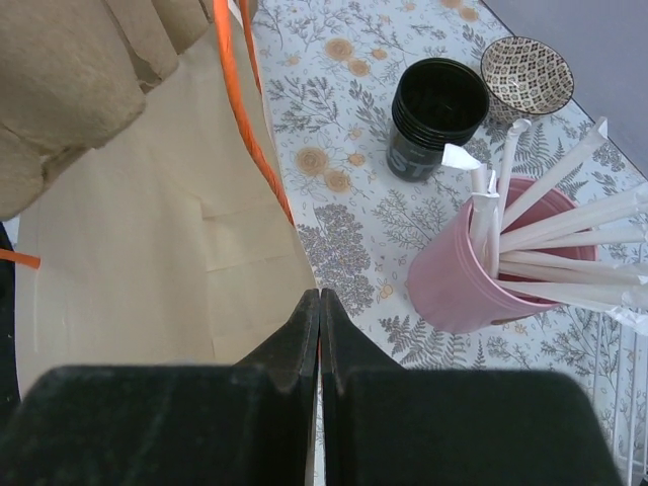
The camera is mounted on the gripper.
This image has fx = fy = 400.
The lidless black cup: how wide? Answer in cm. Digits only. 8.0
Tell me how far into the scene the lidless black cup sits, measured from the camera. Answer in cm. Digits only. 44.0
